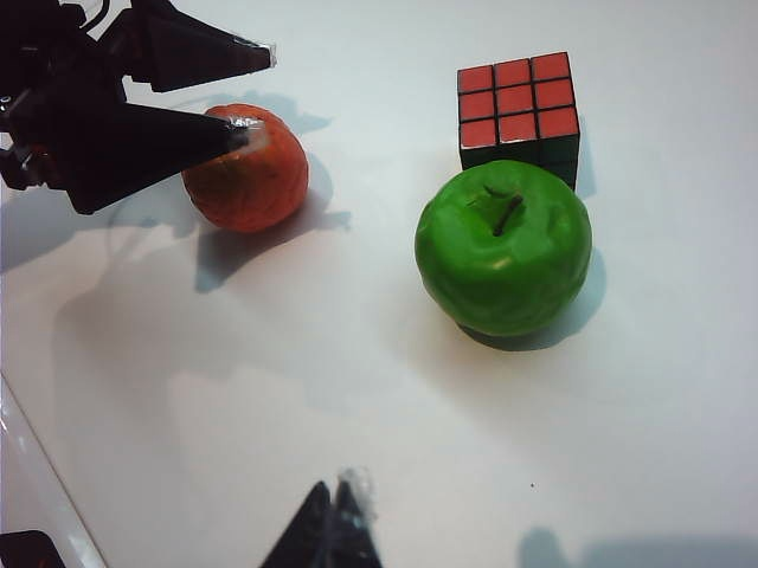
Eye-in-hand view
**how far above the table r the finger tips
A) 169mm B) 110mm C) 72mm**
A) 169mm

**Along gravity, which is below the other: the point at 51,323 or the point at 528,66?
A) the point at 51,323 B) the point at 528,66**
A) the point at 51,323

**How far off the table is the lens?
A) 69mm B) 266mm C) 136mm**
B) 266mm

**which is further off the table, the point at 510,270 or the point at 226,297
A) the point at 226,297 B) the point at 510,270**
B) the point at 510,270

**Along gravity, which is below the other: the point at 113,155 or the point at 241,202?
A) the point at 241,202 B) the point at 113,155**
A) the point at 241,202

